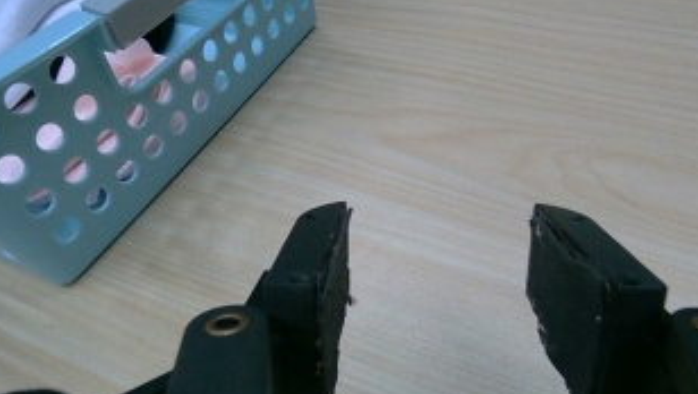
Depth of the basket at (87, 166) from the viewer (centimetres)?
18.1 centimetres
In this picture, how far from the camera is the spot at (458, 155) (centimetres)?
21.3 centimetres
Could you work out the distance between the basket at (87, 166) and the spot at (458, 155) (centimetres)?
14.3 centimetres
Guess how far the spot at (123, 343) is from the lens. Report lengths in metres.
0.174 metres
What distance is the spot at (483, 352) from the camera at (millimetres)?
154 millimetres
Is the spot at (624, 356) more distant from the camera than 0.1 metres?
No
